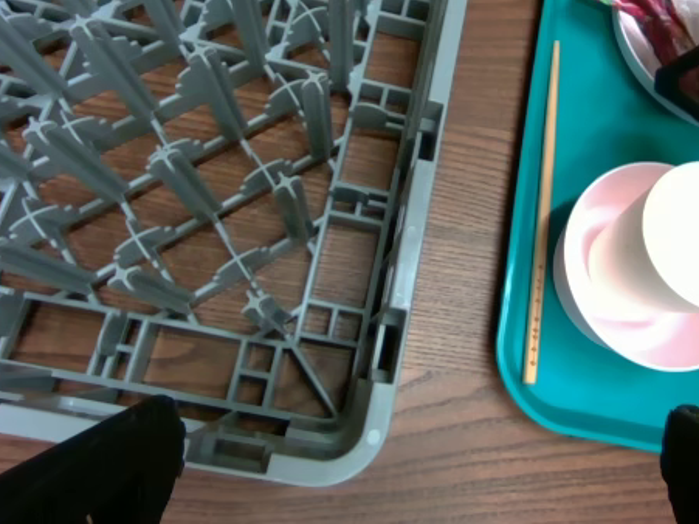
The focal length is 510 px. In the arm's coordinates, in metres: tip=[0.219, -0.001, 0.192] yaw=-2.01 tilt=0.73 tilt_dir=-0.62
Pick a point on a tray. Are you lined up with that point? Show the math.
Tray: pixel (597, 399)
Going straight down, the gripper lands at: (379, 402)
Offset right in the image ~ 0.140 m
Offset up in the image ~ -0.003 m
Image right, in the arm's axes = (cos(yaw), sin(yaw)) = (cos(-2.01), sin(-2.01)) = (-0.425, -0.905)
Image up, in the arm's axes = (-sin(yaw), cos(yaw)) = (0.905, -0.425)
Move = offset right * image right + offset up * image up = 0.140 * (-0.425, -0.905) + (-0.003) * (0.905, -0.425) = (-0.062, -0.125) m
New position = tip + move = (0.219, -0.001) + (-0.062, -0.125) = (0.157, -0.126) m
Length of the move = sqrt((-0.062)**2 + (-0.125)**2) = 0.140 m
Lined up (within 0.02 m)? 0.140 >= 0.02, so no
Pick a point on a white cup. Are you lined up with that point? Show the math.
White cup: pixel (690, 253)
Going straight down, the gripper lands at: (379, 402)
Offset right in the image ~ 0.147 m
Offset up in the image ~ 0.068 m
Image right, in the arm's axes = (cos(yaw), sin(yaw)) = (cos(-2.01), sin(-2.01)) = (-0.425, -0.905)
Image up, in the arm's axes = (-sin(yaw), cos(yaw)) = (0.905, -0.425)
Move = offset right * image right + offset up * image up = 0.147 * (-0.425, -0.905) + 0.068 * (0.905, -0.425) = (-0.001, -0.162) m
New position = tip + move = (0.219, -0.001) + (-0.001, -0.162) = (0.218, -0.163) m
Length of the move = sqrt((-0.001)**2 + (-0.162)**2) = 0.162 m
Lined up (within 0.02 m)? 0.162 >= 0.02, so no
